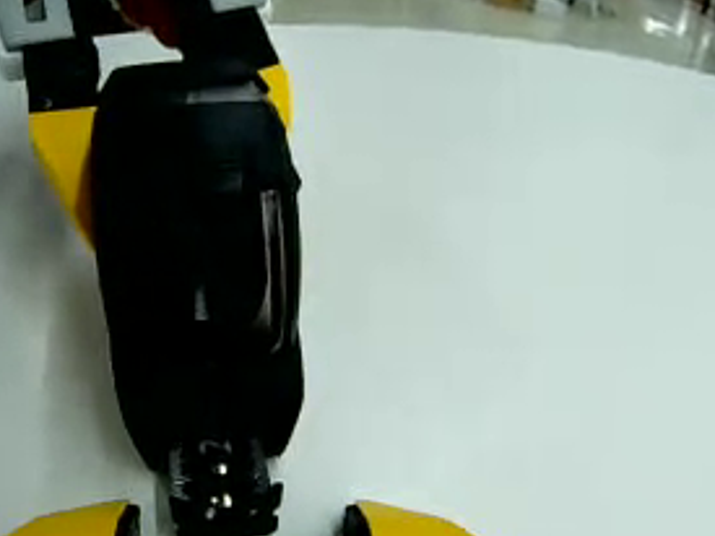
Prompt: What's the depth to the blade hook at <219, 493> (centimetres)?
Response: Roughly 12.3 centimetres

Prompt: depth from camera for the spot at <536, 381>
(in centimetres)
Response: Roughly 18.7 centimetres

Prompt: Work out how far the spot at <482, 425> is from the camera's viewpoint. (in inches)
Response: Roughly 6.7 inches

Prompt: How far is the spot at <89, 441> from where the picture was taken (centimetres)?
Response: Roughly 14.3 centimetres

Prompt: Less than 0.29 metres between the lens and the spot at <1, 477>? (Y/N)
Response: Y

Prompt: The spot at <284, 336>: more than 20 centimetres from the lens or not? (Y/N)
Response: N

